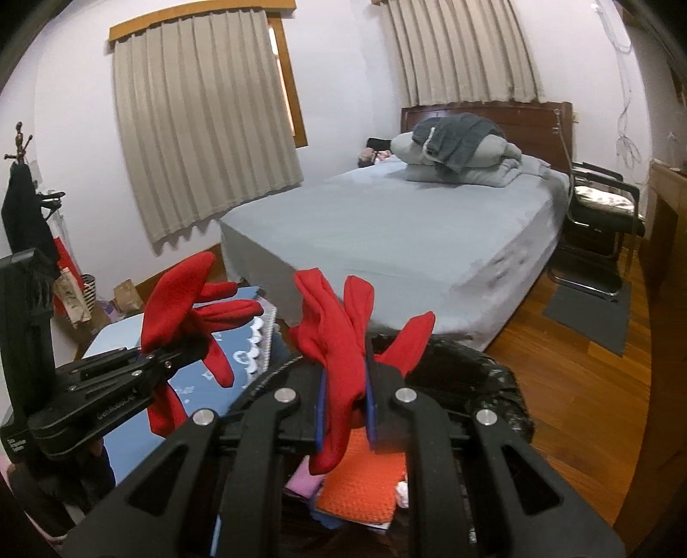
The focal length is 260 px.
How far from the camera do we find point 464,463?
60 mm

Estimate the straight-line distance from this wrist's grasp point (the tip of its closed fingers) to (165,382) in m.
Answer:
0.122

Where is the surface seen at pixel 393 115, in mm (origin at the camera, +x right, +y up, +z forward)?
(536, 1885, 2506)

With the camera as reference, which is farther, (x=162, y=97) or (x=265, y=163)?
(x=265, y=163)

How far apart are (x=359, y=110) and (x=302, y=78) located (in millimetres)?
784

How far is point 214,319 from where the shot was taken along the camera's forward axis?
0.183 meters

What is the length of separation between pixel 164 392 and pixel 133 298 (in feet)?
7.517

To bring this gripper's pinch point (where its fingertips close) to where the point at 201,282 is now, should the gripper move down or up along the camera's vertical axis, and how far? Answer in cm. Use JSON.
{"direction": "up", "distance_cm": 3.6}

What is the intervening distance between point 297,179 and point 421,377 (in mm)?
2395

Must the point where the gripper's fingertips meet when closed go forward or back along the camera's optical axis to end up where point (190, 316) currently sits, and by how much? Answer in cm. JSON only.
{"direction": "forward", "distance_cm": 3.3}

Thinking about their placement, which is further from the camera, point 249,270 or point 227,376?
point 249,270

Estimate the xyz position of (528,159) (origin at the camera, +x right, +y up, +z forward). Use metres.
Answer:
(1.306, 0.879, 1.386)

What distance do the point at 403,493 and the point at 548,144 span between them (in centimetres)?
226.5

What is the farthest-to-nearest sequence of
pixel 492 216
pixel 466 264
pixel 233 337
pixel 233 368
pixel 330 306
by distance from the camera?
pixel 492 216 → pixel 466 264 → pixel 233 337 → pixel 233 368 → pixel 330 306

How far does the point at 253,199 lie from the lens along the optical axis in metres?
2.218

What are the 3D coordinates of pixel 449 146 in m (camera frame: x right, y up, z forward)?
(0.528, 0.691, 1.132)

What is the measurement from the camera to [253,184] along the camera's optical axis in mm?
2156

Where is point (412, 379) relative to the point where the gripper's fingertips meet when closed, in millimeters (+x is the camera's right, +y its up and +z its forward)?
(98, -106, 230)

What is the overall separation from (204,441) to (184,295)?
11.6 centimetres

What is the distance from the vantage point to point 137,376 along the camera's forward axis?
0.323 feet

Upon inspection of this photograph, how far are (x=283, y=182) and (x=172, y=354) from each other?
8.041ft

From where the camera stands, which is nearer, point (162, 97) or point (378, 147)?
point (162, 97)

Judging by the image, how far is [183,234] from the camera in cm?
196.1

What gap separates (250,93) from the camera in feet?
5.886

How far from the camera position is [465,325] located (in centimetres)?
58.0

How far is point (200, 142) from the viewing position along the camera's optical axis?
1.735 meters

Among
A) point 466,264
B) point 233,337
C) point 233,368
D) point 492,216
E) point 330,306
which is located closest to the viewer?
point 330,306
